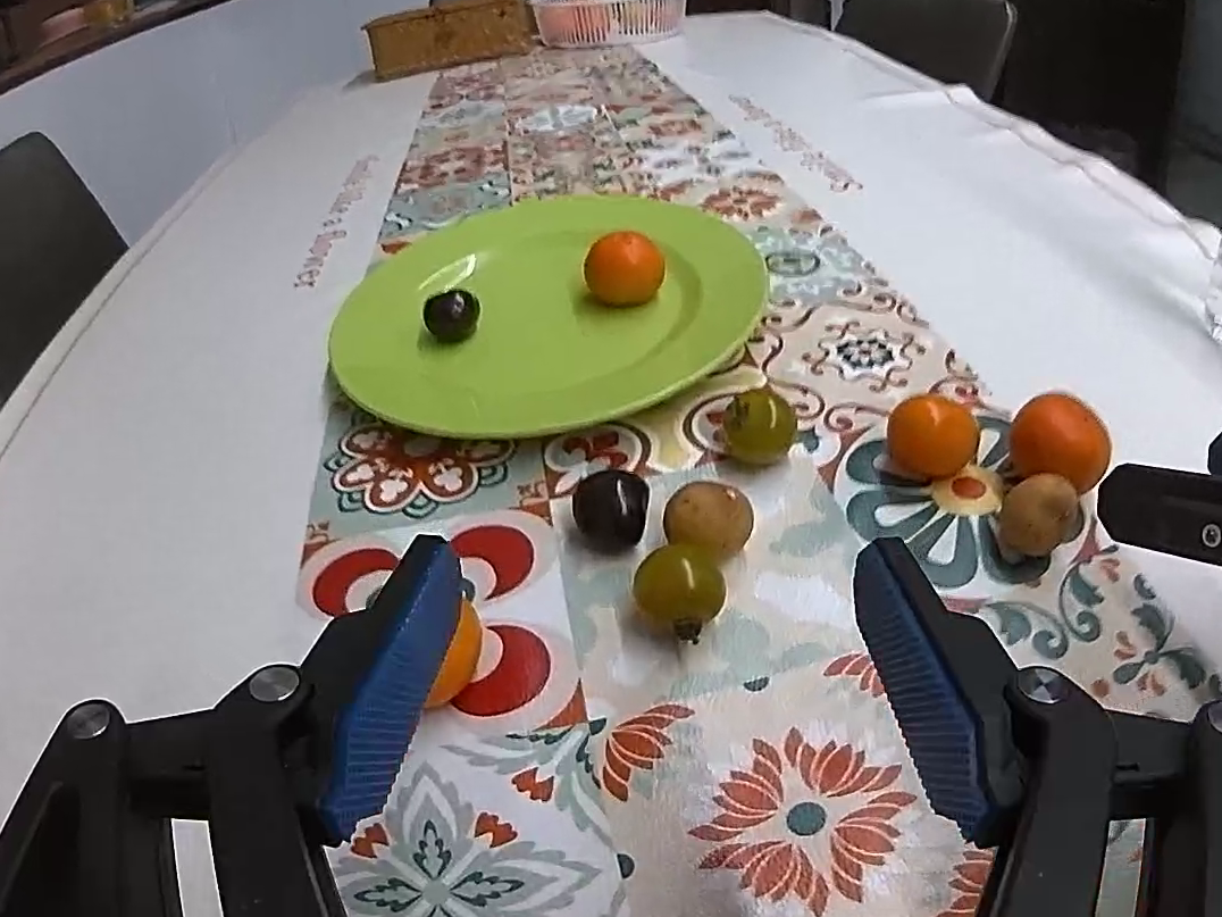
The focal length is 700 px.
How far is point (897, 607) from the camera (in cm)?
9.5
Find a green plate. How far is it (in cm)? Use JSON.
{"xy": [542, 366], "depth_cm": 31.3}
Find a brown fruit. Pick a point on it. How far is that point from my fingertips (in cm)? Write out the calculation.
Where the fingertips would meet: at (656, 548), depth ≈ 13.1 cm
Brown fruit: at (709, 516), depth ≈ 21.0 cm
Forward = object depth - fingertip depth = 21.0 - 13.1 = 7.9 cm
Right of the fingertips ≈ 1.6 cm
Down from the fingertips ≈ 1.1 cm
Distance = √(forward² + right² + down²) = √(7.9² + 1.6² + 1.1²) = 8.1 cm
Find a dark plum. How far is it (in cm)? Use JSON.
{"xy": [451, 315], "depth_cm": 32.3}
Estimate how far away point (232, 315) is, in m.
0.40
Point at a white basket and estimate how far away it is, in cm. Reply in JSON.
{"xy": [612, 6], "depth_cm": 94.2}
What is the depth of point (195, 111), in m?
1.45
